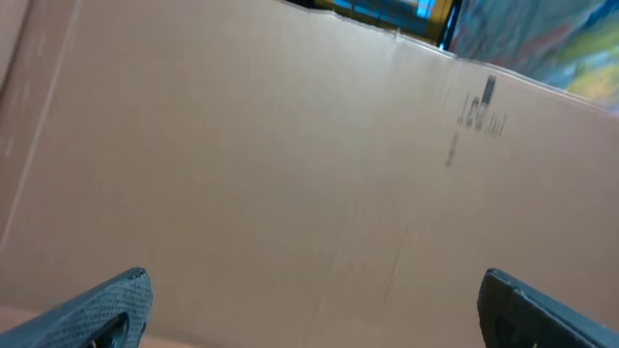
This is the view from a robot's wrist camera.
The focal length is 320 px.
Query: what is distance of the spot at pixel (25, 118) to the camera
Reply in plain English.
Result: It's about 62.1 centimetres away.
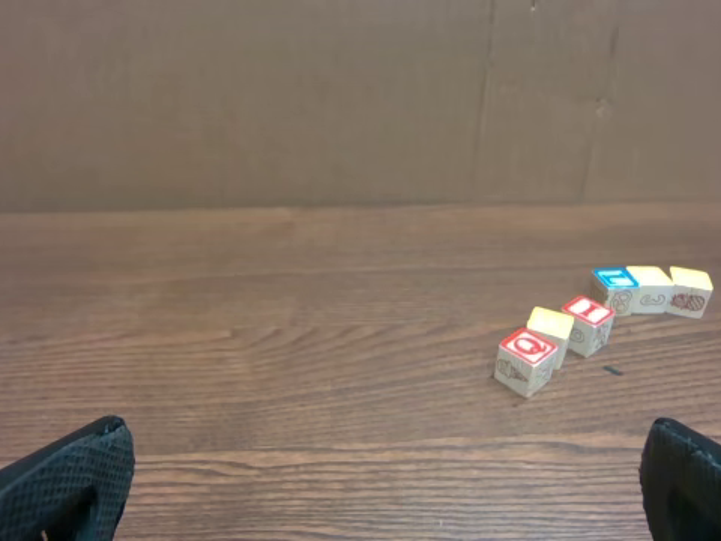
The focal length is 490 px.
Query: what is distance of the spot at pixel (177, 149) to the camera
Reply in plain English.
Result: It's about 60.5 centimetres away.
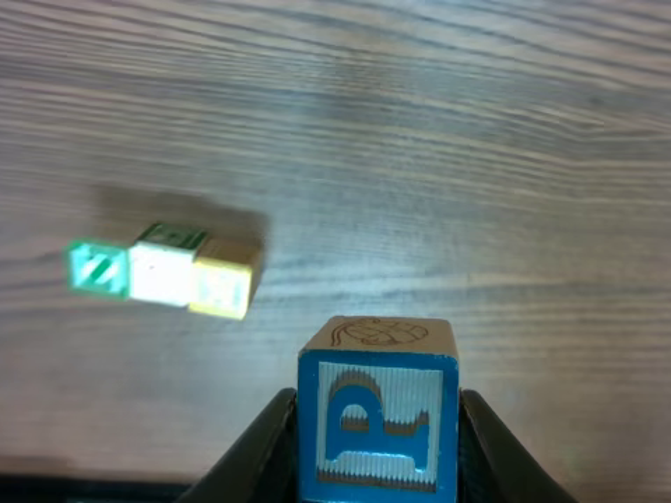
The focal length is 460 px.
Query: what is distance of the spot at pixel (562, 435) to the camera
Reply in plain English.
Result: It's about 31.5 centimetres away.
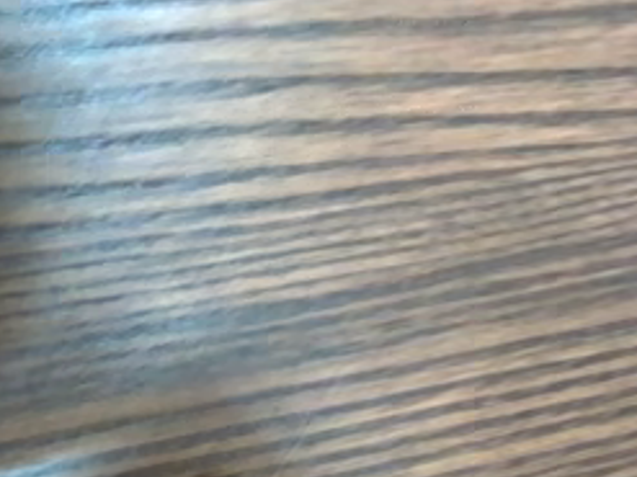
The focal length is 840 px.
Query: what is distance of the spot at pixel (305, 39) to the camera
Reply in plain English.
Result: It's about 11.5 centimetres away.
